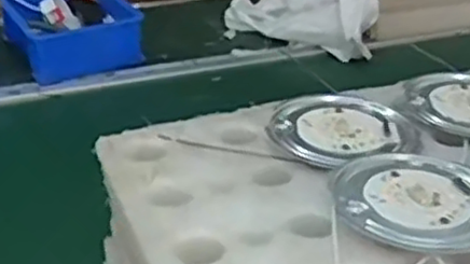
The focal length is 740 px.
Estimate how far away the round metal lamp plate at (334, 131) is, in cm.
53.7
